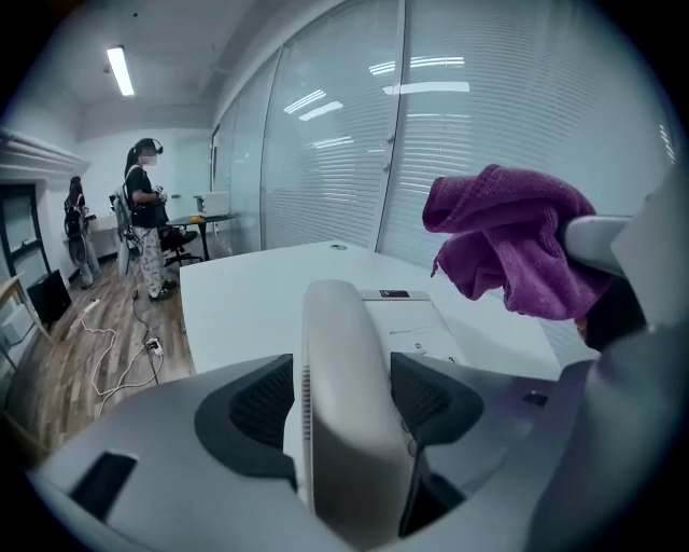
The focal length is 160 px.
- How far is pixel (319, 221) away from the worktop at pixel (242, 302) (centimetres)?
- ~66.2 cm
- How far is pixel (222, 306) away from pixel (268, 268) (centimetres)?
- ~16.5 cm
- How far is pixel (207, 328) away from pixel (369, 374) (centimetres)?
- ~22.1 cm
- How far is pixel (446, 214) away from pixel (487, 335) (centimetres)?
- ~29.5 cm
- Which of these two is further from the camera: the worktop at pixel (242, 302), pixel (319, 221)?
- pixel (319, 221)
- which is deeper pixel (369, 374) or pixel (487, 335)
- pixel (487, 335)
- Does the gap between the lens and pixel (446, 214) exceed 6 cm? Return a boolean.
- true
